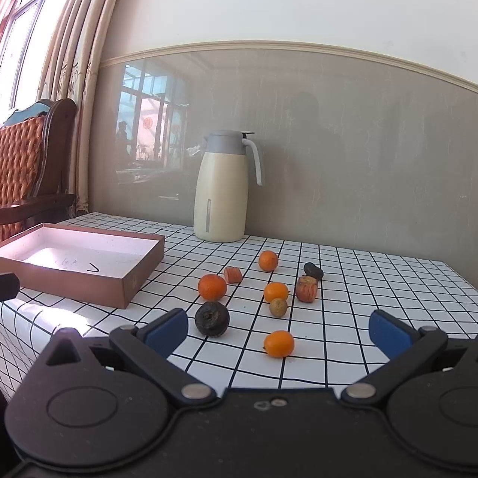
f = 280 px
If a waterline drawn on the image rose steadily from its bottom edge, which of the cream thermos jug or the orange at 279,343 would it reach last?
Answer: the cream thermos jug
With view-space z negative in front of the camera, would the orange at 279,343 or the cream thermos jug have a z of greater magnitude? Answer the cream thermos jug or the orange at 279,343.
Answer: the cream thermos jug
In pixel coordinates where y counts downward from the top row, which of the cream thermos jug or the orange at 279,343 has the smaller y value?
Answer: the cream thermos jug
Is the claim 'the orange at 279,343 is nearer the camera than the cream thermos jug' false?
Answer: no
